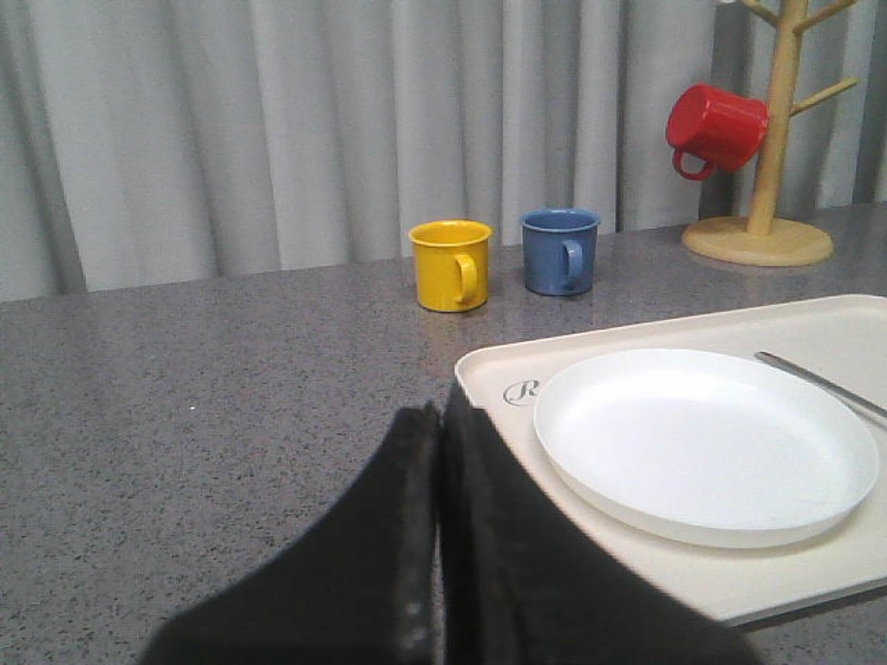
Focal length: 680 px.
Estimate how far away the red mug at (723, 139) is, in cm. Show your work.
Physical span ≈ 9.4 cm
Edge pixels: (669, 123), (756, 149)
Apparent span = sqrt((756 - 669)^2 + (149 - 123)^2) = 91 px
Depth = focal length * physical span / apparent span = 680 * 9.4 / 91 = 70.2 cm
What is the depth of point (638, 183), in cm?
85.3
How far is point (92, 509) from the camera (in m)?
0.39
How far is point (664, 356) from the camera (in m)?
0.49
